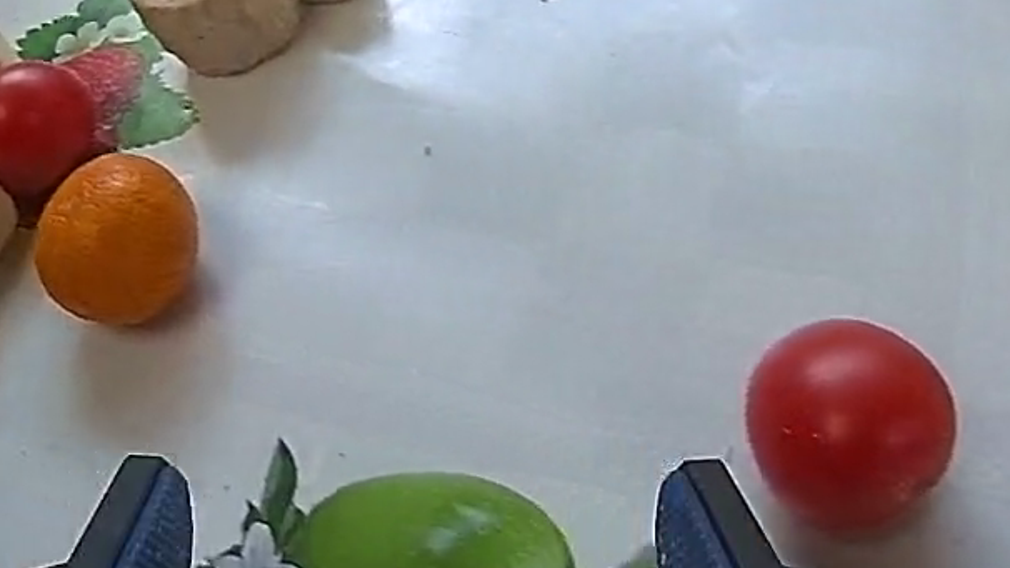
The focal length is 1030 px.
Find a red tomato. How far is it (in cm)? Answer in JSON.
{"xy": [849, 417], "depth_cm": 13.6}
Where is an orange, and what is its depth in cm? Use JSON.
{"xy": [117, 229], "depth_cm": 19.4}
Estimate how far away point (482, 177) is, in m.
0.212
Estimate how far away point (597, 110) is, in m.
0.215
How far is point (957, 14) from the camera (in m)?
0.204
